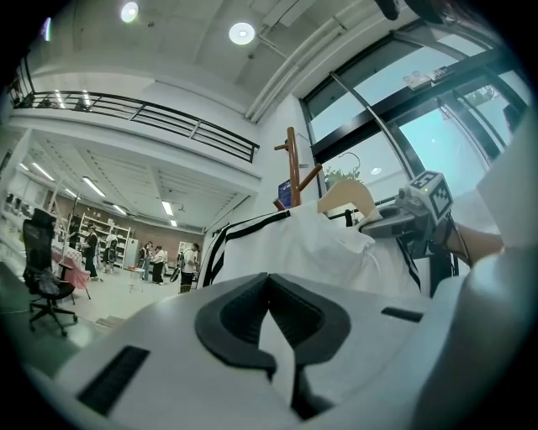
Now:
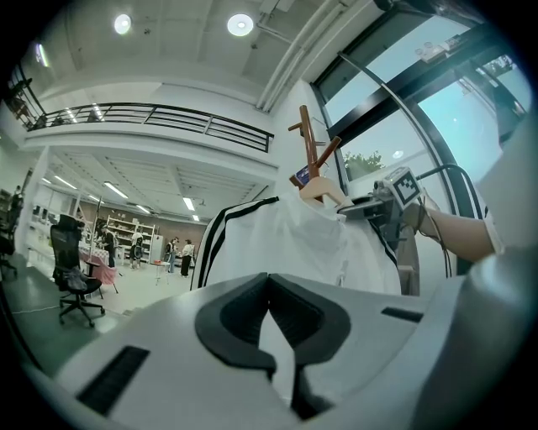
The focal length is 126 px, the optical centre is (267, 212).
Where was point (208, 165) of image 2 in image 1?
[191, 170]
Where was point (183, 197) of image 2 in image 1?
[162, 201]
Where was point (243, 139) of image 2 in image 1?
[228, 147]
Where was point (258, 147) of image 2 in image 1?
[243, 156]
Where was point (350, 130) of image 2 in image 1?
[333, 148]
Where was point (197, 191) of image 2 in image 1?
[177, 195]
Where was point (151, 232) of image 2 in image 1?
[126, 235]
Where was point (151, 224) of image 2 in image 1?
[127, 226]
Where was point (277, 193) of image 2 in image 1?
[259, 204]
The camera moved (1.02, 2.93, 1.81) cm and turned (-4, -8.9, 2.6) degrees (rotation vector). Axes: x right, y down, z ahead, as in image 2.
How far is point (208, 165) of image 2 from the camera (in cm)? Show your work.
Same point in image 1: (191, 170)
Lens distortion: too large to triangulate
Estimated depth ≈ 187.4 cm
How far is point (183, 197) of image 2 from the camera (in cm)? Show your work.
Same point in image 1: (162, 201)
Lens distortion: too large to triangulate
Estimated depth ≈ 303.4 cm
